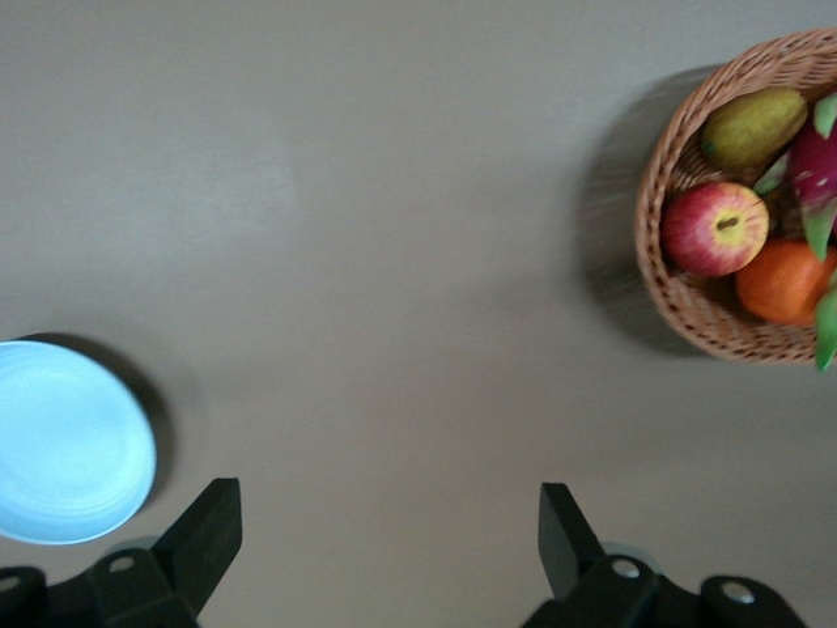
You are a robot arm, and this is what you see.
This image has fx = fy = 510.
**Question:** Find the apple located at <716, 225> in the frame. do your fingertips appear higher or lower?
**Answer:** In the frame, the fingertips appear lower than the apple located at <716, 225>.

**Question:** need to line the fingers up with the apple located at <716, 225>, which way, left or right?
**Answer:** Easy: right.

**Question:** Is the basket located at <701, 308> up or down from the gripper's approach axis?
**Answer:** To aim directly at the basket located at <701, 308>, the end effector must shift, in its own frame, up.

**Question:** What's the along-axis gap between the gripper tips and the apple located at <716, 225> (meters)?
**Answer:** Approximately 0.212 m.

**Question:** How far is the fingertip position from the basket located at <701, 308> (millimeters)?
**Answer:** Distance is 360 mm.

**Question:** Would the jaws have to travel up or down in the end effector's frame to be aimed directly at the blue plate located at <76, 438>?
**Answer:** In the end effector's frame, pointing straight at the blue plate located at <76, 438> requires the gripper to move down.

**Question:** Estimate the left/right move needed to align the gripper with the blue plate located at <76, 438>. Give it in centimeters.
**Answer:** Roughly 31.2 cm to the left for the blue plate located at <76, 438>.

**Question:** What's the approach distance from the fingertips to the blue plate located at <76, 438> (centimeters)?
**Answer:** The blue plate located at <76, 438>: 29.6 cm.

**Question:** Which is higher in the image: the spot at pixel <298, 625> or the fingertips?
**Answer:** In the image, the fingertips appear higher than the spot at pixel <298, 625>.

